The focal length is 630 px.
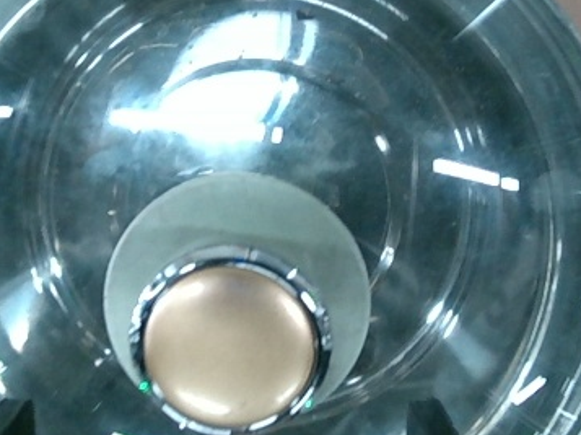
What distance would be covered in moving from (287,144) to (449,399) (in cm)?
10.1

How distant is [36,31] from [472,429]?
189mm

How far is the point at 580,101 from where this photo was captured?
0.621 feet

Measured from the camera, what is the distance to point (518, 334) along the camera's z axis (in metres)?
0.211

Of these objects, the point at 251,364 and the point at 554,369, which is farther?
the point at 554,369

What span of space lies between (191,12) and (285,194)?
0.079 metres

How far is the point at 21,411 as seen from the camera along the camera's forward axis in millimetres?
144

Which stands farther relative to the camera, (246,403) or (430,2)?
(430,2)

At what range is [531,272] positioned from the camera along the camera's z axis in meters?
0.207

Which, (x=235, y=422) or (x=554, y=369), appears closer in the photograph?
(x=235, y=422)

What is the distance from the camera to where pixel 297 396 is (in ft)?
0.476

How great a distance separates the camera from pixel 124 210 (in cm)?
22.1

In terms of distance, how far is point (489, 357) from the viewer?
214 millimetres

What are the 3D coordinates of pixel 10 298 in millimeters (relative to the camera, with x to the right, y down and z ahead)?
(-96, 28, 213)

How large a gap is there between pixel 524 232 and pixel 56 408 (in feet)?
0.544

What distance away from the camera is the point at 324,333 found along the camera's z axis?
14.6 cm

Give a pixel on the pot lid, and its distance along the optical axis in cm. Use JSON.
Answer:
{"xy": [257, 183], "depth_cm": 16.0}

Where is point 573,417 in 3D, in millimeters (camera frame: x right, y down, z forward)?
(89, 62, 205)
